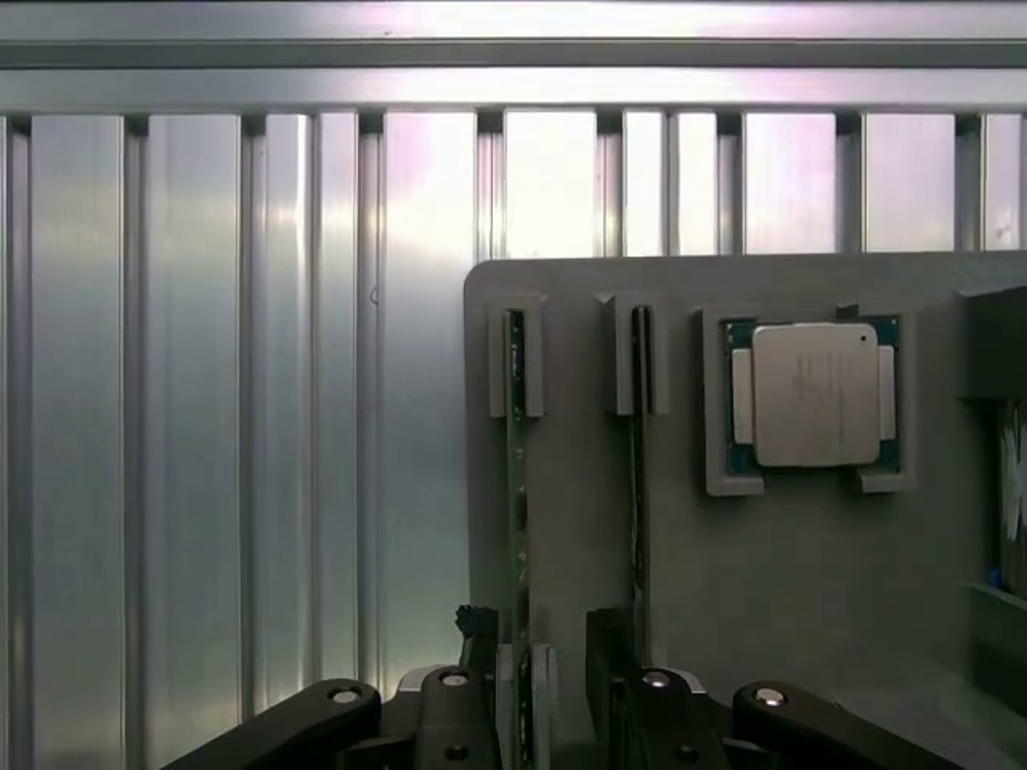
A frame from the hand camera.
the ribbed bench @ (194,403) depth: 20.9 cm
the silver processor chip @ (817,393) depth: 18.8 cm
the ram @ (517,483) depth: 18.7 cm
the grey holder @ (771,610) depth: 20.1 cm
